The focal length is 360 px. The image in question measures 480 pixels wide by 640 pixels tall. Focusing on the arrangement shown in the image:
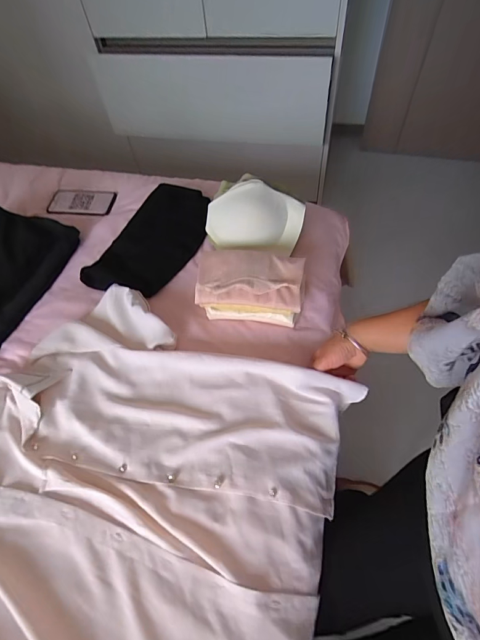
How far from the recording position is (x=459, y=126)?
4.955 ft

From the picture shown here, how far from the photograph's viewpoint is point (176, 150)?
1.439 metres

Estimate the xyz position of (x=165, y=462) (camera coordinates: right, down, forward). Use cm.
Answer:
(-11.0, 20.9, 53.9)

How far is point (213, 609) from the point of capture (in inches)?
17.14

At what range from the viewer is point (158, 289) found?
725 millimetres

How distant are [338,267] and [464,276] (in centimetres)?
33.8

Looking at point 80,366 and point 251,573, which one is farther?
point 80,366

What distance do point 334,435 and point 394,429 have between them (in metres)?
0.448

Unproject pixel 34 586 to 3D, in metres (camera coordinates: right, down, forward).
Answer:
(-0.253, 0.328, 0.458)

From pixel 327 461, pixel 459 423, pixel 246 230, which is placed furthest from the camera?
pixel 246 230

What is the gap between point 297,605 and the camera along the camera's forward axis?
0.457 meters

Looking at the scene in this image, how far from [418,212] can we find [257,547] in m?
1.952

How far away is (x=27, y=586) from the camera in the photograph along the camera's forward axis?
458mm

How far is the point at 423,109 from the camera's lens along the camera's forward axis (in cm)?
143.4

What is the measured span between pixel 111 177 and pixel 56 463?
71.2 cm

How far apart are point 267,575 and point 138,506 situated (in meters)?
0.188

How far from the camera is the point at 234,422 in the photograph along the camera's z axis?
1.841ft

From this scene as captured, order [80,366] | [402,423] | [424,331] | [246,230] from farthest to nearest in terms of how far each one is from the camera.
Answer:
1. [402,423]
2. [246,230]
3. [80,366]
4. [424,331]

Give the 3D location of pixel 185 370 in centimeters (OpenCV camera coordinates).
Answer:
(-9.0, 8.3, 60.4)

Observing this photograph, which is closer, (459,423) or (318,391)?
(459,423)

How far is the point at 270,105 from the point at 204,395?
1.178 metres

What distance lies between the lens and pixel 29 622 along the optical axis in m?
0.437
